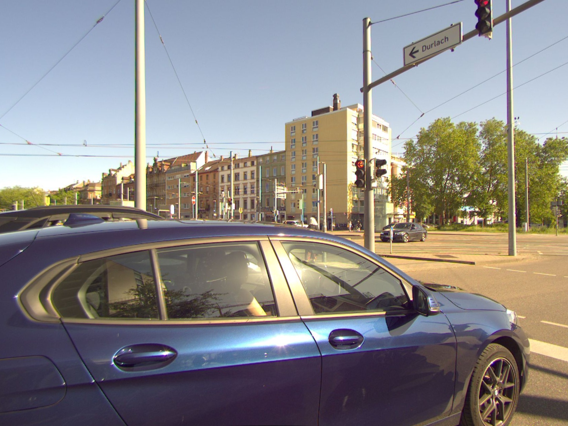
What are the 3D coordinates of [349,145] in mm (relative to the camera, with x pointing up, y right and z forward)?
(12939, 13044, 69840)

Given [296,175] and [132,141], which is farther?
[296,175]

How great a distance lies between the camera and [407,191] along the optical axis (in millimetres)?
61947

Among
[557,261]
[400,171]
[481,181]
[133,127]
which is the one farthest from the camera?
[400,171]

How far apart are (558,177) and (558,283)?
2937 inches

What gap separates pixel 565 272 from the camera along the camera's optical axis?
10004 millimetres

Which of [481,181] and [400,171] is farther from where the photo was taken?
[400,171]

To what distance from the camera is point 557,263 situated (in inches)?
474

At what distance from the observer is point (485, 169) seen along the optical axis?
7123 cm

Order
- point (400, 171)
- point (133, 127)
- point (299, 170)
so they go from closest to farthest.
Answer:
point (133, 127)
point (400, 171)
point (299, 170)

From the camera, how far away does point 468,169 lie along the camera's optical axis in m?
61.0

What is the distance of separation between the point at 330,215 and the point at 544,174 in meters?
38.0

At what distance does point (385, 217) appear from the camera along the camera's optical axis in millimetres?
51400

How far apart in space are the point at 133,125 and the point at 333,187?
6314 cm

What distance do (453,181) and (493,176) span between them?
8.26 metres

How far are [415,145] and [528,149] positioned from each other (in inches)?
853

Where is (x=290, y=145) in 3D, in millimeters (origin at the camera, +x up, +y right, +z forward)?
(14234, 1500, 77092)

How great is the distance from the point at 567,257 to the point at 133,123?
15.7m

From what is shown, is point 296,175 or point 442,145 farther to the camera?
point 296,175

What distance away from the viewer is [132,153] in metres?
8.42

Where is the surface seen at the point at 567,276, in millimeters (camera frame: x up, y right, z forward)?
(-1618, 7515, 9518)

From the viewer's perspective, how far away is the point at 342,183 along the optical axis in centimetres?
6868

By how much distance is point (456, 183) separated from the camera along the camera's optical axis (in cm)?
7607
